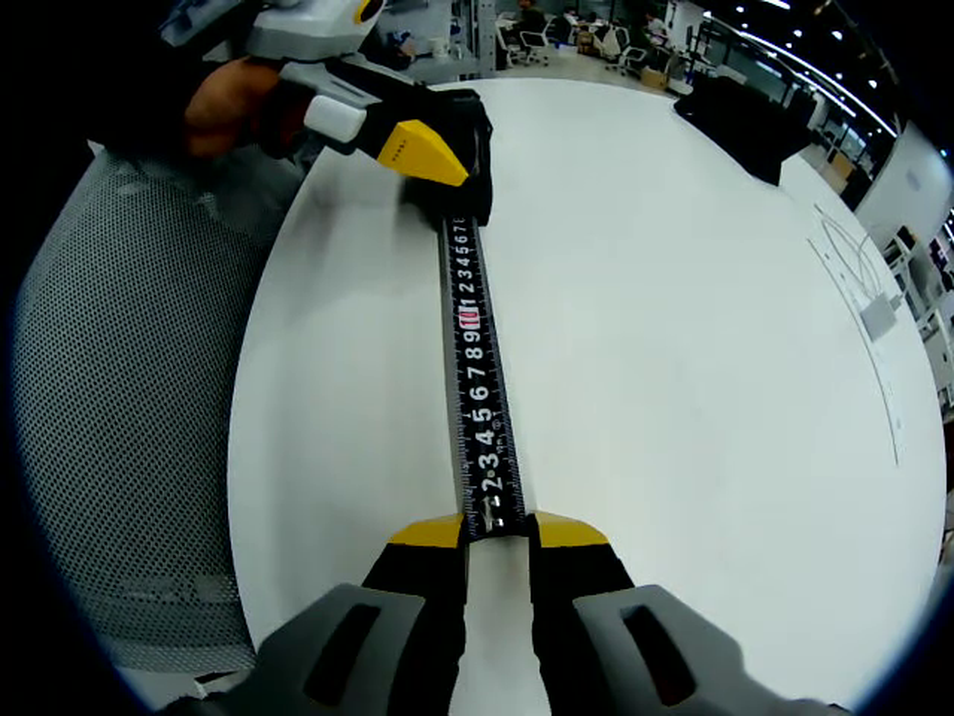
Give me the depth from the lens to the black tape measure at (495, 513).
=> 11.4cm
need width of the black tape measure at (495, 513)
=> 2.3cm
